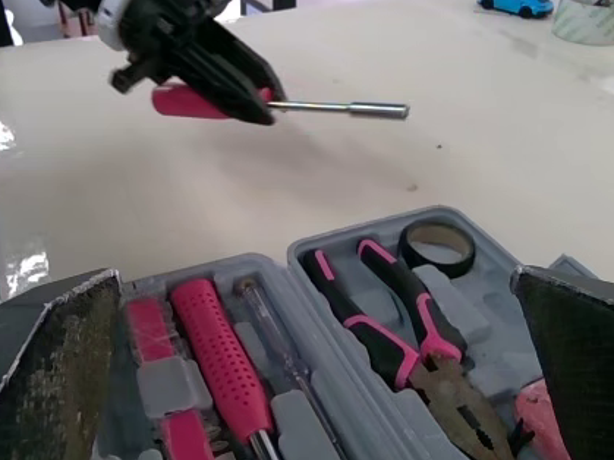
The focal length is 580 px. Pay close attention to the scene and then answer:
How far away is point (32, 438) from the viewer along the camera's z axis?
0.208 ft

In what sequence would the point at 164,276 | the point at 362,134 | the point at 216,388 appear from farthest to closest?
the point at 362,134 > the point at 164,276 > the point at 216,388

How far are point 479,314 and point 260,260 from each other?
4.72 inches

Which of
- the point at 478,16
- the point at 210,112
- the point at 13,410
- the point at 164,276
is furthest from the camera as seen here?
the point at 478,16

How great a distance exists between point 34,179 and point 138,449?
27.6 centimetres

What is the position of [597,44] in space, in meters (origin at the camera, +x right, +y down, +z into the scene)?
(0.329, -0.211, 0.680)

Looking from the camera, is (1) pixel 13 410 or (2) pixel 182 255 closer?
(1) pixel 13 410

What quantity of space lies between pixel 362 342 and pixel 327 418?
4.6 centimetres

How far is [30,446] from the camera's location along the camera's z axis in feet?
0.205

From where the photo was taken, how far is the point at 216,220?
38.4cm

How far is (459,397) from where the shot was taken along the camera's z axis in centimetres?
25.6

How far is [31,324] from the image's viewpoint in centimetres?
6.7

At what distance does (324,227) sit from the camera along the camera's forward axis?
0.384 metres

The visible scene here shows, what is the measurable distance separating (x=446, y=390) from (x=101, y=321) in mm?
202

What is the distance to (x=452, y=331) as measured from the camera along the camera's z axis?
28.5 cm

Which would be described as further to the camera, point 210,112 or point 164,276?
point 210,112

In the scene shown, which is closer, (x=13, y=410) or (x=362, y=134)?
(x=13, y=410)

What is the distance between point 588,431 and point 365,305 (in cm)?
22.6

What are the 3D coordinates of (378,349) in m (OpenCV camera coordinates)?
(0.034, 0.057, 0.274)

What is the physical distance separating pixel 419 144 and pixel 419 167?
40 millimetres

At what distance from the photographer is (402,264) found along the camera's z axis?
33.0cm

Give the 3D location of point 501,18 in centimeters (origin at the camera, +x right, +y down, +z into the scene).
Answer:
(25.6, -28.0, 78.4)

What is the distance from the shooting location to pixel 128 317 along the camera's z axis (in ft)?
0.932
